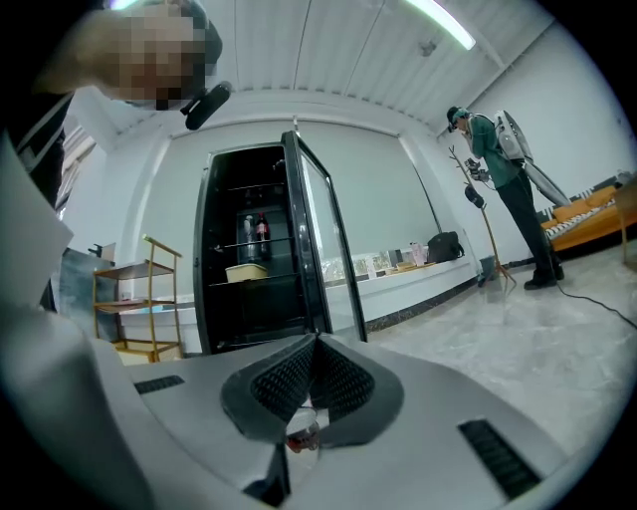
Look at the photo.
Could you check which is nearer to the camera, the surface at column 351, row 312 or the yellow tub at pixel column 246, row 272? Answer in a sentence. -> Of the surface at column 351, row 312 and the yellow tub at pixel column 246, row 272, the shallower in depth is the yellow tub at pixel column 246, row 272.
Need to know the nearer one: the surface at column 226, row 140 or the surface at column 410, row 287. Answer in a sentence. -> Of the two, the surface at column 226, row 140 and the surface at column 410, row 287, the one nearest the camera is the surface at column 410, row 287.
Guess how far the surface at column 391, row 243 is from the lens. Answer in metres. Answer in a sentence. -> From the viewpoint of this photo, the surface at column 391, row 243 is 1.45 m away.
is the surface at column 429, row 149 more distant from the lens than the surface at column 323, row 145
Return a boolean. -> true
